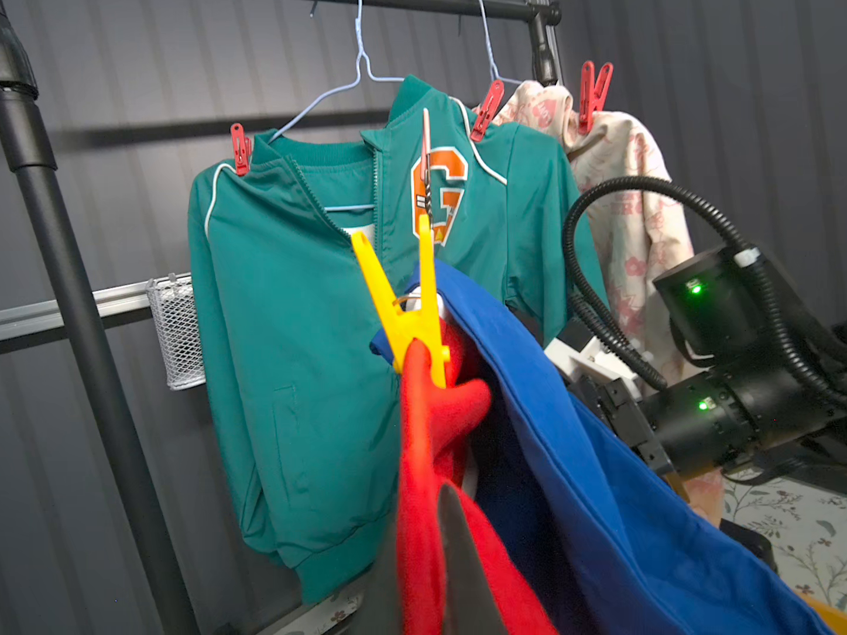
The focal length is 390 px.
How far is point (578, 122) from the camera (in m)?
0.384
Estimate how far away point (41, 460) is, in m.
0.453
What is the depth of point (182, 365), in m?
0.418
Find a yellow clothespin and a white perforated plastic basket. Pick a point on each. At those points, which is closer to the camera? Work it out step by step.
Yellow clothespin: pixel (408, 326), depth ≈ 14.8 cm
White perforated plastic basket: pixel (171, 292), depth ≈ 41.2 cm
Comparison: 14.8 < 41.2
Answer: yellow clothespin
